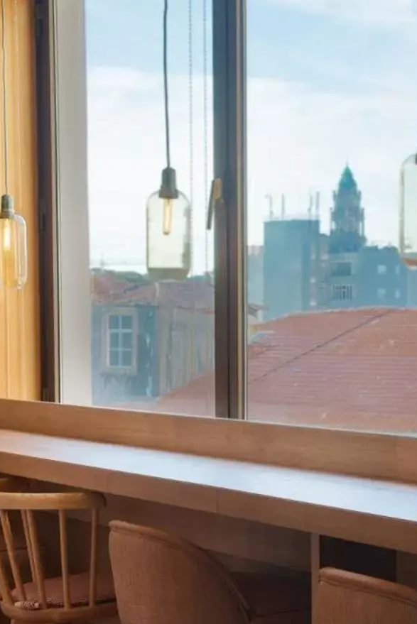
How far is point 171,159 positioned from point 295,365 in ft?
2.46

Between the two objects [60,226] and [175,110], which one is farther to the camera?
[60,226]

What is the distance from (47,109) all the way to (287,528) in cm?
233

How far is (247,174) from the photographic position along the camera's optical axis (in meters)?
3.66

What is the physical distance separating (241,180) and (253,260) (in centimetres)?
24

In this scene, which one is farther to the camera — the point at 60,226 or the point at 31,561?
the point at 60,226

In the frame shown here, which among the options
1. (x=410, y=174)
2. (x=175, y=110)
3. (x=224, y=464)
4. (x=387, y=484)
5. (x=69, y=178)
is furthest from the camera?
(x=69, y=178)

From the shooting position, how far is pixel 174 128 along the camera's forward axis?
3.88m

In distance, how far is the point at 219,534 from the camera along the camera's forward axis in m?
3.18

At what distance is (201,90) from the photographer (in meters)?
3.78

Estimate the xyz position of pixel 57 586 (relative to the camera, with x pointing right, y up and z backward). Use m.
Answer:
(-0.40, -0.73, -3.24)

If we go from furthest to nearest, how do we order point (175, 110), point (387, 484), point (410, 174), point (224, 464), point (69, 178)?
point (69, 178) > point (175, 110) > point (224, 464) > point (387, 484) > point (410, 174)

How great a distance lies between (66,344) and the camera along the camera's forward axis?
4.62m

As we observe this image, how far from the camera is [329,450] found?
293 centimetres

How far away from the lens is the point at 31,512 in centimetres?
311

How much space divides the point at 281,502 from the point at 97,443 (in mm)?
1501

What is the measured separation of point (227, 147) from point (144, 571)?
1500 mm

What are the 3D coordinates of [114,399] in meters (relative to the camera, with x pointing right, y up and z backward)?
(-0.33, -0.31, -4.34)

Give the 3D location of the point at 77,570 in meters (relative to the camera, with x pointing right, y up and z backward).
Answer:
(-0.41, -0.82, -3.88)

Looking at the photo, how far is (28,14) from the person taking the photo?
471 cm

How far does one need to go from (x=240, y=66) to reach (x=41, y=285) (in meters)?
1.39

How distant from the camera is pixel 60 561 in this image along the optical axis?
385 centimetres
